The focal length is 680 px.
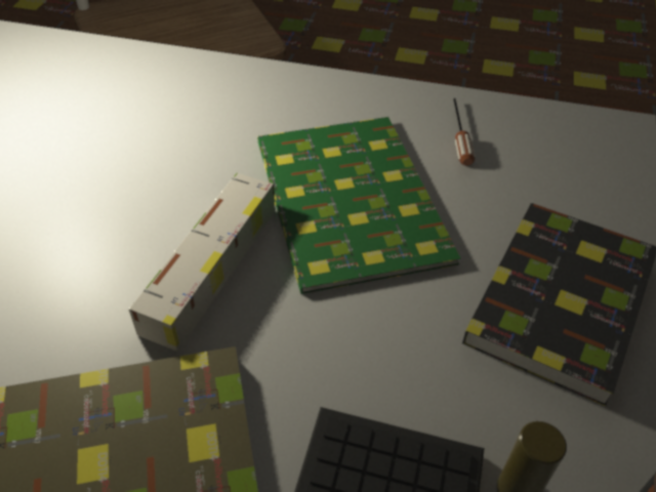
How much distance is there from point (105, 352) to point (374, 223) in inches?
11.21

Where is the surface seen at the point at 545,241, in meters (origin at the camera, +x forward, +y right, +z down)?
(0.655, 0.209, -0.005)

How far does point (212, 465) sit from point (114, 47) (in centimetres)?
64.0

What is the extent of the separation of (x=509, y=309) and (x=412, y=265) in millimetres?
99

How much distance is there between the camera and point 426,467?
0.503 m

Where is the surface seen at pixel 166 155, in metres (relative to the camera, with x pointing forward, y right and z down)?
(0.767, -0.184, -0.104)

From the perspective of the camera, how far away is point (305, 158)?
751 mm

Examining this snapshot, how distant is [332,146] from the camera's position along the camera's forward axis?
76.6 centimetres

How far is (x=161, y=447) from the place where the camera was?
1.663ft

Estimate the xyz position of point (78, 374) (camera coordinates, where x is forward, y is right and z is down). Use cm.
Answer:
(54.8, -20.4, 10.5)

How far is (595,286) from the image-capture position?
618 millimetres

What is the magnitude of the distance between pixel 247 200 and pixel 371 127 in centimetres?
20.4

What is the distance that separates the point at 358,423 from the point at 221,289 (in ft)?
0.624

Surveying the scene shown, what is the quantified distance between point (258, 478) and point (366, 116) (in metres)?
0.464

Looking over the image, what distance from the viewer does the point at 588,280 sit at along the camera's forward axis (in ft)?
2.043

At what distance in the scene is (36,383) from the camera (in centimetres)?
54.2

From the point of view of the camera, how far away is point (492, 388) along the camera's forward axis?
1.863ft

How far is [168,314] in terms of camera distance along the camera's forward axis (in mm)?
567
